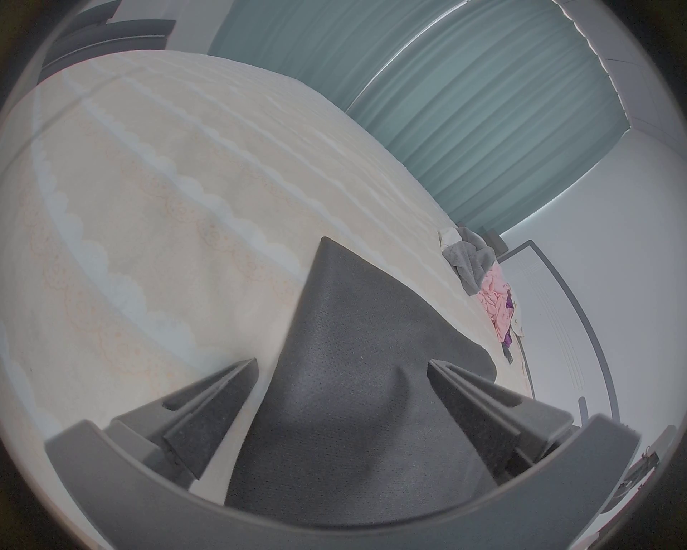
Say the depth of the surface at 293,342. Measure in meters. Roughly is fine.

0.09 meters.

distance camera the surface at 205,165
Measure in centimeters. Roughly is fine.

11 centimeters.

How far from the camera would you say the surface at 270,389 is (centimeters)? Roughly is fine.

8 centimeters.

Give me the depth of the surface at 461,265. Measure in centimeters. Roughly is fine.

39 centimeters.

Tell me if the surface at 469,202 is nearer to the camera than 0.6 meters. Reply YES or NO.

NO.

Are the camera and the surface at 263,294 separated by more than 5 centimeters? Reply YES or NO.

YES.

